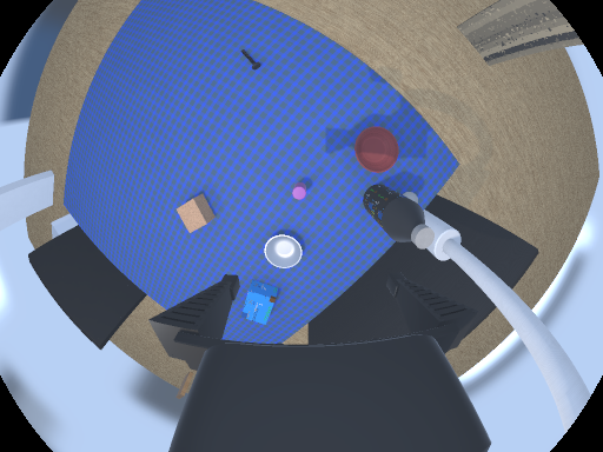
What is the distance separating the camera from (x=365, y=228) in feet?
1.471

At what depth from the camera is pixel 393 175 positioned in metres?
0.404

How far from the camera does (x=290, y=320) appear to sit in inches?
21.81

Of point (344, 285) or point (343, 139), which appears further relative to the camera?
point (344, 285)

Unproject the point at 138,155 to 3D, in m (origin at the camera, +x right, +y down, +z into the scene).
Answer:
(-0.412, -0.177, 0.395)

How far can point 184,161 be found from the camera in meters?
0.403

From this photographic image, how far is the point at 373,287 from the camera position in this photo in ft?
2.648

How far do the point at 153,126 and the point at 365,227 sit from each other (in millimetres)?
554

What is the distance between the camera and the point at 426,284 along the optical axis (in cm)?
57.8

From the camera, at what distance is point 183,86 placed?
0.340 metres

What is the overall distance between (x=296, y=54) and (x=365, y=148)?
24.3cm

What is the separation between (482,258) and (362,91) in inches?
21.35

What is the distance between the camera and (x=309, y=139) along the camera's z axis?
1.264ft

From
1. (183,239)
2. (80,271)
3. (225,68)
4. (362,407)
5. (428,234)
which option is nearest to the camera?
(362,407)

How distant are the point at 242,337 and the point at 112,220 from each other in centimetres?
56.1

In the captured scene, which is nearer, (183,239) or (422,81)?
(183,239)

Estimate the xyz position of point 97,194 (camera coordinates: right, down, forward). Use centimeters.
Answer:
(-64.8, -9.9, 43.2)
